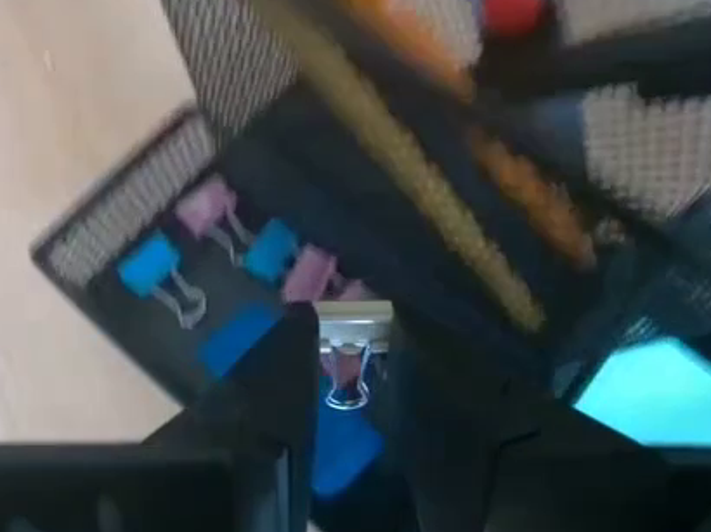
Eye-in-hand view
Question: Which would survive longer if the image were gradually cropped from the right: the tiny metal clip at pixel column 150, row 267 or the small teal-blue binder clip at pixel column 273, row 252?
Answer: the tiny metal clip

Question: If a finger tracing straight across the picture must touch the tiny metal clip at pixel column 150, row 267 before the small teal-blue binder clip at pixel column 273, row 252, does it start from the right or left?
Answer: left

